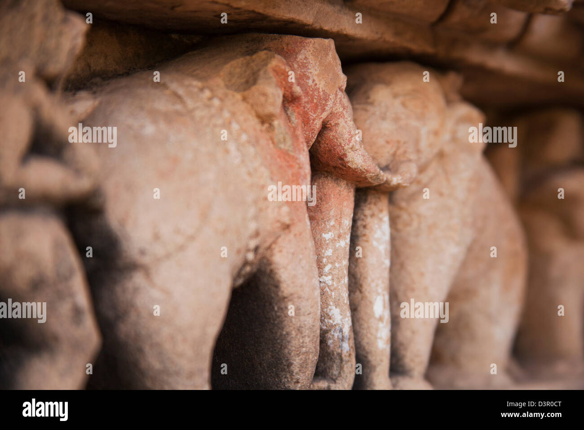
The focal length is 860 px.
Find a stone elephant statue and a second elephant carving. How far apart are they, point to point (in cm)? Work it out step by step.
Stone elephant statue: at (223, 218), depth ≈ 60.9 cm
Second elephant carving: at (430, 238), depth ≈ 84.2 cm
Difference in the image plane ≈ 18.5 cm
Depth difference = 84.2 − 60.9 = 23.3 cm
Distance = √(difference in the image plane² + depth difference²) = √(18.5² + 23.3²) = 29.8 cm
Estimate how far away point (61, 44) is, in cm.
56.8
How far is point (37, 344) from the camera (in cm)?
55.9
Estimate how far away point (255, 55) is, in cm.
66.6
